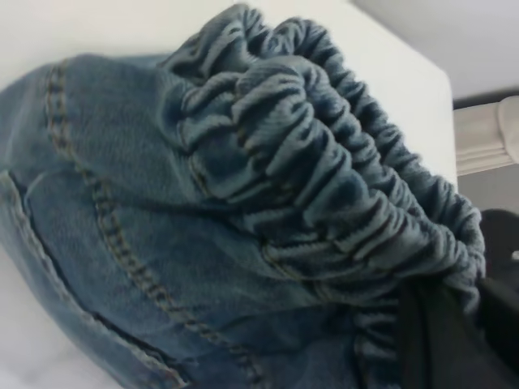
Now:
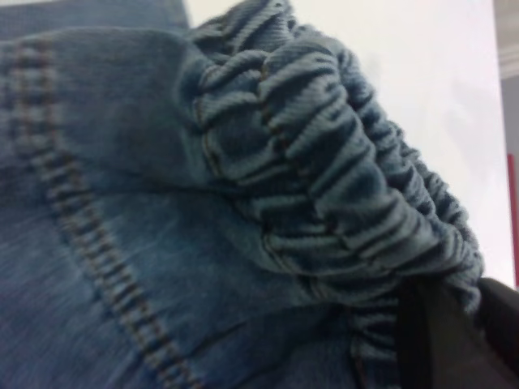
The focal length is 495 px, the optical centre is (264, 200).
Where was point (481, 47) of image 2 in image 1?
[440, 147]
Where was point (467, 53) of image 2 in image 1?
[428, 150]
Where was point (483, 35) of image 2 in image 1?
[442, 138]
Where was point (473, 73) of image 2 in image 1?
[433, 165]
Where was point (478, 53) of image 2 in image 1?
[438, 152]
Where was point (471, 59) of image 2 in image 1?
[432, 155]
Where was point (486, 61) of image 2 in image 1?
[444, 158]
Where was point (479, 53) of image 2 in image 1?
[438, 152]
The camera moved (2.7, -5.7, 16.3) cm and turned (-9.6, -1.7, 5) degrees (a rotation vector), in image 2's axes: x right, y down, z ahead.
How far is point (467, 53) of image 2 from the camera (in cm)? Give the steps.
Match in image 1: (428, 150)
Lens distortion: small
Without the rotation = (428, 150) rotated by (9.6, 1.7, -5) degrees = (442, 47)
Shift in x = 442 - 467 = -25 px
Pixels from centre = 442 - 264 = 178 px
Depth = (focal length · move right - pixels from centre · move ahead) / shift = (495 · 2.7 - 178 · 16.3) / (-25) = (1336.5 - 2901.4) / (-25) = -1564.9 / (-25) = 62.6 cm
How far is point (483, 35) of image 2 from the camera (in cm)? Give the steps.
Match in image 1: (442, 138)
Lens distortion: small
Without the rotation = (442, 138) rotated by (9.6, 1.7, -5) degrees = (456, 33)
Shift in x = 456 - 483 = -27 px
Pixels from centre = 456 - 264 = 192 px
Depth = (focal length · move right - pixels from centre · move ahead) / shift = (495 · 2.7 - 192 · 16.3) / (-27) = (1336.5 - 3129.6) / (-27) = -1793.1 / (-27) = 66.4 cm
